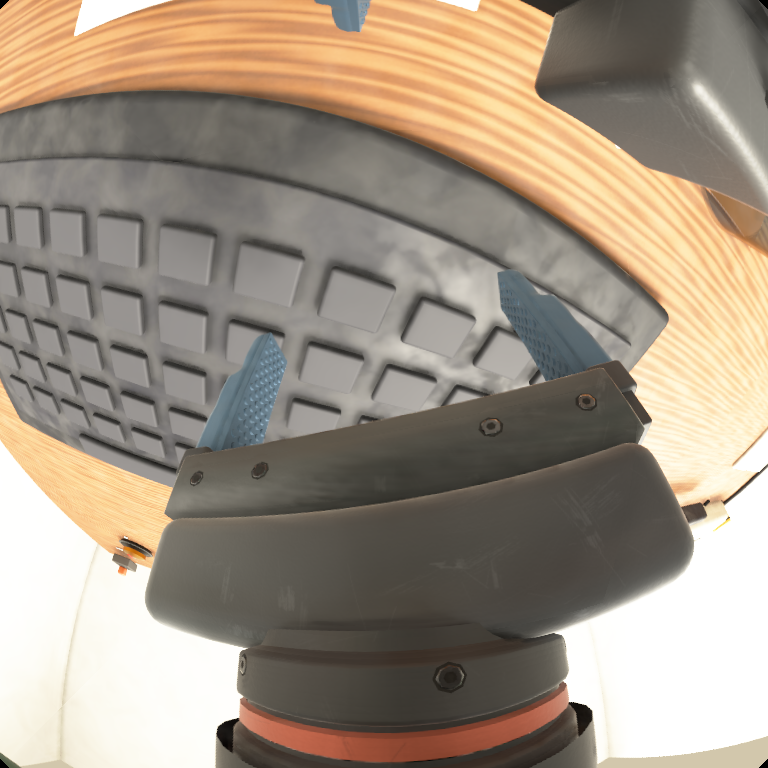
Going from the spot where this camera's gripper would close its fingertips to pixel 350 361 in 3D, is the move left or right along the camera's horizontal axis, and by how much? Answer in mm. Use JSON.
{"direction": "left", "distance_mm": 24}

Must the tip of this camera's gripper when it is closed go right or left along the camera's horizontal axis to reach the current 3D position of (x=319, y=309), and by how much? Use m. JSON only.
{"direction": "left", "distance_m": 0.042}

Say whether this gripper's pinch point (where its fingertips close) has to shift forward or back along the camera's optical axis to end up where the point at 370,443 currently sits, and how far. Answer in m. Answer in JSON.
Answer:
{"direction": "back", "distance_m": 0.085}

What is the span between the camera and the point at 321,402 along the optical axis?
267 mm

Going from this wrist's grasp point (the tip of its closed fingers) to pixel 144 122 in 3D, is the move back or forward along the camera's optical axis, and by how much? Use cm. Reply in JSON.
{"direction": "back", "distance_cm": 3.5}

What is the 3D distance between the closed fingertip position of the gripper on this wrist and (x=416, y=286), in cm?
6.4

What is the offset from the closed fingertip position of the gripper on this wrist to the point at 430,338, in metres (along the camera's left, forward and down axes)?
(-0.032, 0.069, 0.000)

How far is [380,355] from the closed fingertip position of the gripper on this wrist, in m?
0.088

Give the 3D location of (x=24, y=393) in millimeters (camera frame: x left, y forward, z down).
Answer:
(486, 240, 13)

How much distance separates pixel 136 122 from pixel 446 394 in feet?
1.022

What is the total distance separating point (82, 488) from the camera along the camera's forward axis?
0.480 meters

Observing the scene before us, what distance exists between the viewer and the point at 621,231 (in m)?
0.191

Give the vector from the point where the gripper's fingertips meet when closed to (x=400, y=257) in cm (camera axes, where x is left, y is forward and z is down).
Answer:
(-1.0, 3.8, -4.6)

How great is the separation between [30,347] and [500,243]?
479 mm

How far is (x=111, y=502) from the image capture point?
50.6 centimetres

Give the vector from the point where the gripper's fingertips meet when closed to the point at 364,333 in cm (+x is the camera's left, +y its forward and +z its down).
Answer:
(1.4, 7.4, -0.4)

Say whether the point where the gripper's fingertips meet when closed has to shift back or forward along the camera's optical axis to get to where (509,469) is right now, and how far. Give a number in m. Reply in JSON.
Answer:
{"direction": "back", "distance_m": 0.098}

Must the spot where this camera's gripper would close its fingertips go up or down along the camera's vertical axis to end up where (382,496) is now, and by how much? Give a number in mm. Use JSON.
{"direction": "down", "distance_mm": 51}

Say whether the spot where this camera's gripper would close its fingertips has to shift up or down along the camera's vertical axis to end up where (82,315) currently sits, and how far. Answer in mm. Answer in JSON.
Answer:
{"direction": "up", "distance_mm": 27}

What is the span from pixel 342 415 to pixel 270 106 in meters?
0.240
